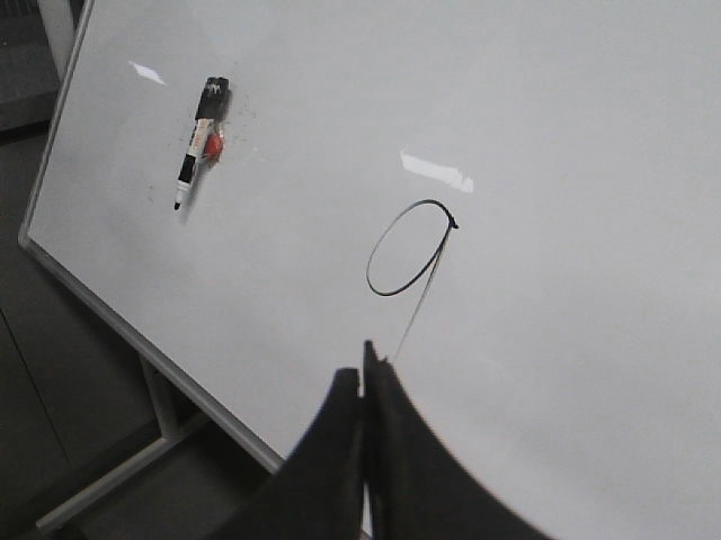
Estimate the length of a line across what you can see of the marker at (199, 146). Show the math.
Real size ≈ 12.3 cm
Opposite edges: (185, 197), (219, 78)
Apparent size = √((219 - 185)² + (197 - 78)²) = 124 px
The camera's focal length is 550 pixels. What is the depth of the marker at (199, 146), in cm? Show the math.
Distance = focal length · real size / apparent size = 550 · 12.3 / 124 = 54.6 cm
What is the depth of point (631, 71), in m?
0.352
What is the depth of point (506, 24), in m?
0.403
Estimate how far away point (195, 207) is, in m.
0.592
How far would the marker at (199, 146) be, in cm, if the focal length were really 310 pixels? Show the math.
Distance = focal length · real size / apparent size = 310 · 12.3 / 124 = 30.8 cm
